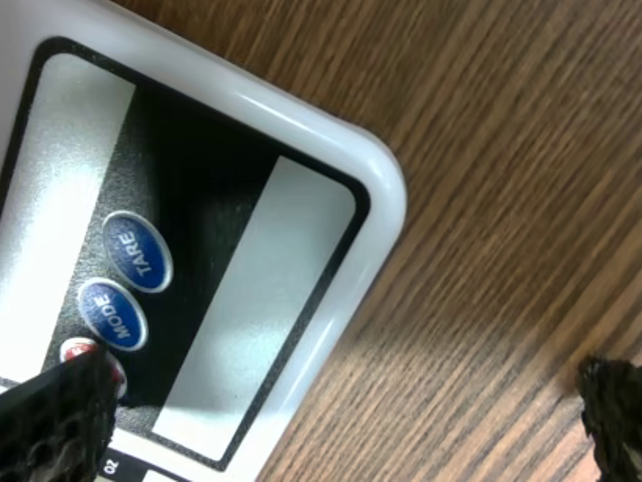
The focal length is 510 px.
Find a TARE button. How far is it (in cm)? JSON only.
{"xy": [135, 246], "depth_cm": 8.3}
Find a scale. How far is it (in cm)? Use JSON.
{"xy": [118, 202], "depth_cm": 8.1}
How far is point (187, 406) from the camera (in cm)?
9.3
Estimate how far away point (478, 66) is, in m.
0.088
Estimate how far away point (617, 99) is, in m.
0.086
